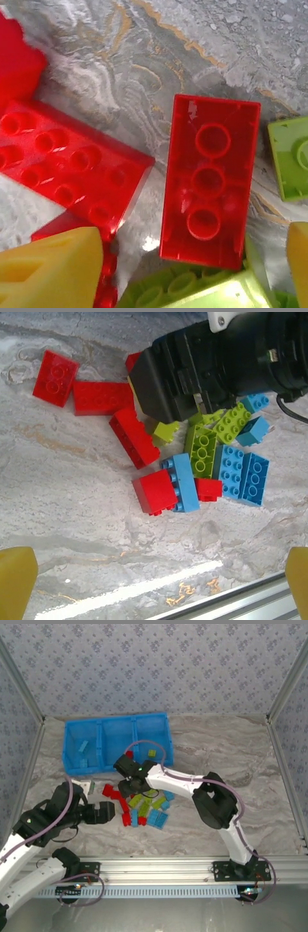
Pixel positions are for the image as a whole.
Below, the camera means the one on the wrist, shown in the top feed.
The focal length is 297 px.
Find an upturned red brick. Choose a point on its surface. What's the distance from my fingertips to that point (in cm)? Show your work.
Where the fingertips would meet: pixel (194, 238), depth ≈ 9.3 cm
Upturned red brick: pixel (208, 179), depth ≈ 11.3 cm
Ahead = object depth − fingertip depth = 11.3 − 9.3 = 2.0 cm
Right of the fingertips ≈ 0.6 cm
Down from the fingertips ≈ -1.5 cm
Straight-line distance = √(ahead² + right² + down²) = √(2.0² + 0.6² + (-1.5)²) = 2.6 cm
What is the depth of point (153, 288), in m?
0.128
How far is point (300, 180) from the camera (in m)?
0.120
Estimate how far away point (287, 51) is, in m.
0.126
